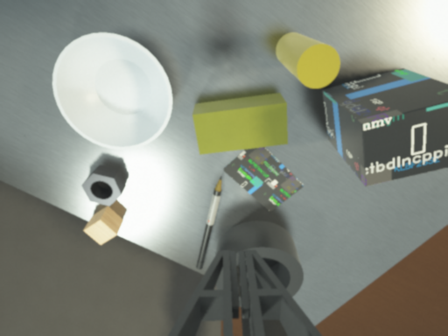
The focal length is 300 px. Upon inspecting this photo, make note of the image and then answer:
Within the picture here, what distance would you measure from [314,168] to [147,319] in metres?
0.52

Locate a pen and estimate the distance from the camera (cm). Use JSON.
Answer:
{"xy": [209, 224], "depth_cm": 37.7}

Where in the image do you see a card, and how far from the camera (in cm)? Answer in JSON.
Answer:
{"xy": [264, 177], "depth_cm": 35.5}

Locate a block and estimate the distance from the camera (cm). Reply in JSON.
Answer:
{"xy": [241, 123], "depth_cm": 28.6}

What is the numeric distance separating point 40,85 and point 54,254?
0.47m

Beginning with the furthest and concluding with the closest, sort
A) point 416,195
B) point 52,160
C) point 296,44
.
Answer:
1. point 416,195
2. point 52,160
3. point 296,44

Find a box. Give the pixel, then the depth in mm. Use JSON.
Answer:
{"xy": [389, 125], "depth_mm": 222}

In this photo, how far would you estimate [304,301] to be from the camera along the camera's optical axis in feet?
1.52

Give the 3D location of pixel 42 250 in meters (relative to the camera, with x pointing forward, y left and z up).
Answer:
(0.631, 0.380, -0.173)

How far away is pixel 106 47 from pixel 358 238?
0.38m

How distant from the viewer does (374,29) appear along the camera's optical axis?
0.920ft

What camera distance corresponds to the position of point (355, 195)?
37.0cm

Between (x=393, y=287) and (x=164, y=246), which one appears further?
(x=393, y=287)

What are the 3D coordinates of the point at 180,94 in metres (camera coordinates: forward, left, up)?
(0.307, 0.044, 0.075)

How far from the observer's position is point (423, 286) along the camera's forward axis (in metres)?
1.53

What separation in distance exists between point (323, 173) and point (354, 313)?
1.60 metres

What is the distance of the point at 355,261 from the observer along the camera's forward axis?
0.42 m

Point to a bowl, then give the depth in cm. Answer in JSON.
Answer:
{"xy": [112, 91], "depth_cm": 30.1}

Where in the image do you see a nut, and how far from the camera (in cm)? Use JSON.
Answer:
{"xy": [100, 192], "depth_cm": 35.2}

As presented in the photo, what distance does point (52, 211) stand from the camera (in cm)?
72.0

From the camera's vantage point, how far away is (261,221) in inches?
15.16

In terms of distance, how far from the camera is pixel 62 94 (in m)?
0.28

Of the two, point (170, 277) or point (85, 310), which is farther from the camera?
point (170, 277)
